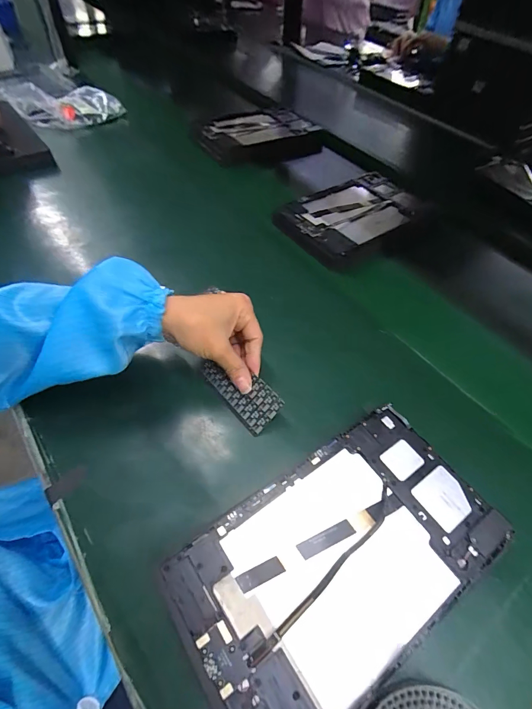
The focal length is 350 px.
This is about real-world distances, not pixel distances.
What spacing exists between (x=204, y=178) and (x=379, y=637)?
2.822ft

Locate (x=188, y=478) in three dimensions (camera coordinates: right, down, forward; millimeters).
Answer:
(-71, 118, 325)

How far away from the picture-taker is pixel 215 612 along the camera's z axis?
9.17 inches

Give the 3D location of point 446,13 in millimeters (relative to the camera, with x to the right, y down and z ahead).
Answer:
(743, -1372, 1460)

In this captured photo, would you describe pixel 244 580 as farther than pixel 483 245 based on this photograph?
No

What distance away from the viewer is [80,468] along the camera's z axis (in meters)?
0.324

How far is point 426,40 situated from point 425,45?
12 millimetres

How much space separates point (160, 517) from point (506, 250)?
705mm

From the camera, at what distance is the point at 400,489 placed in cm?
28.1

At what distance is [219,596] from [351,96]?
1.362 m

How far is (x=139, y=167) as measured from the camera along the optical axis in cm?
92.5

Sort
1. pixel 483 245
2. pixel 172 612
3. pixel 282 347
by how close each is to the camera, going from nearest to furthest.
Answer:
1. pixel 172 612
2. pixel 282 347
3. pixel 483 245

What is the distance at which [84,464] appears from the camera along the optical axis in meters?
0.327

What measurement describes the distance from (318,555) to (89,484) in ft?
0.683

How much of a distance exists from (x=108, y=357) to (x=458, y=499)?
32.6cm

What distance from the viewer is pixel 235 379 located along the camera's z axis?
0.351 metres

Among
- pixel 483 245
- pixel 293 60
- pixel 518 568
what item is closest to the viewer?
pixel 518 568

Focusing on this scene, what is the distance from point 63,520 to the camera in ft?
0.981

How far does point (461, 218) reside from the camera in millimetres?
594

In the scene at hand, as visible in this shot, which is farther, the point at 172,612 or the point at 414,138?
the point at 414,138

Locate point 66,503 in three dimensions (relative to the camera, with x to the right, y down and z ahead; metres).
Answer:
(-0.169, 0.130, 0.305)

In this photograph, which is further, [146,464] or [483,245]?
[483,245]

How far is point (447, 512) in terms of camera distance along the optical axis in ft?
0.882
